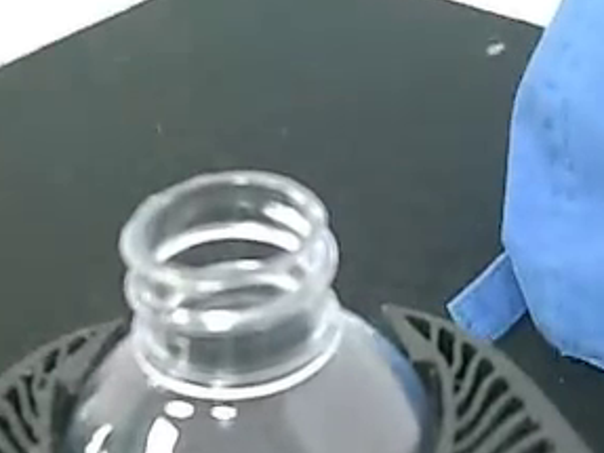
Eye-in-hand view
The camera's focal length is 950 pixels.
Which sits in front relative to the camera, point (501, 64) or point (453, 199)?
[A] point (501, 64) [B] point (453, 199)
B
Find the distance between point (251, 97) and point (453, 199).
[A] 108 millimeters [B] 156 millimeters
A
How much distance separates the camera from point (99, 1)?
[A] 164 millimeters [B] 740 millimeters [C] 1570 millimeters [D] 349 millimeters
B
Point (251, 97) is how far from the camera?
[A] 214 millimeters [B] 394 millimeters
B
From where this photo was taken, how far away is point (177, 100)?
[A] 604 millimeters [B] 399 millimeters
B
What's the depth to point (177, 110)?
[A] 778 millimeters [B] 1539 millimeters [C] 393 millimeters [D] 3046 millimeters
C
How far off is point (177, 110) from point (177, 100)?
8 millimeters
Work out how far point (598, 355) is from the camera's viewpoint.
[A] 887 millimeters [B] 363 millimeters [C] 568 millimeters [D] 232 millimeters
D
